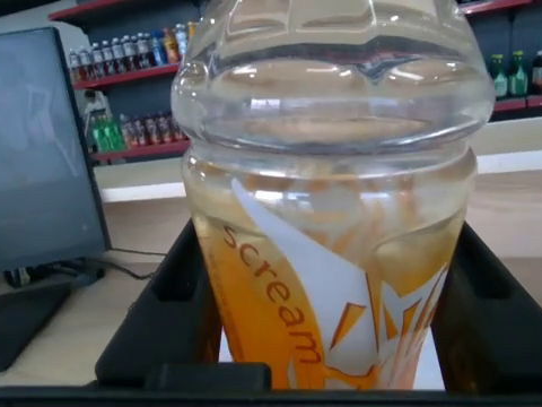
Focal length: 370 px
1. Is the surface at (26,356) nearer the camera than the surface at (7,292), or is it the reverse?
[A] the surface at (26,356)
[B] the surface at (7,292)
A
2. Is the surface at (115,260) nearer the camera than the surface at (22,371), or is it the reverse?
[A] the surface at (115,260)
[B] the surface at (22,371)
B
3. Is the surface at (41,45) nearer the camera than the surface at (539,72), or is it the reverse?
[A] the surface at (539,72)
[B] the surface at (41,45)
B
